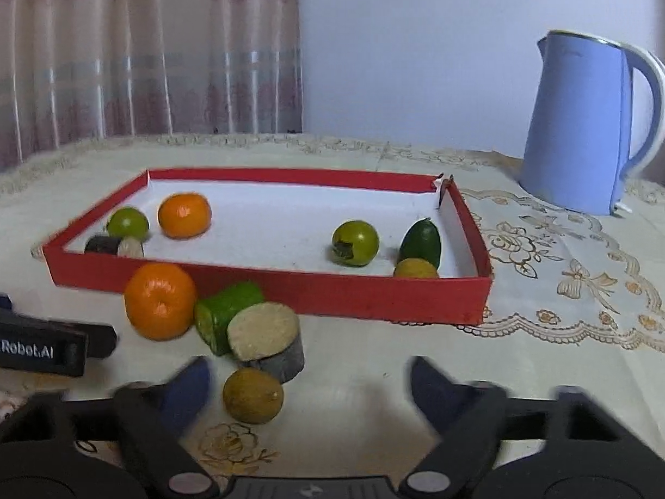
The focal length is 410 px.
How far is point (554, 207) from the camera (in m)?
0.433
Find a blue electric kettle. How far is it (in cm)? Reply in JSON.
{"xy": [578, 162], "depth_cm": 40.8}
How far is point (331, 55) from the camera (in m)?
1.222
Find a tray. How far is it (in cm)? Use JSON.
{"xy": [275, 219], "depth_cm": 36.6}
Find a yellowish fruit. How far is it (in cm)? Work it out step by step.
Position in the image: (251, 393)
Edge pixels: (224, 387), (281, 406)
Apparent size = sqrt((281 - 224)^2 + (406 - 387)^2) = 60 px
True size: about 2.6 cm
Depth = focal length * true size / apparent size = 410 * 2.6 / 60 = 17.8 cm
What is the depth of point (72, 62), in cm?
80.0
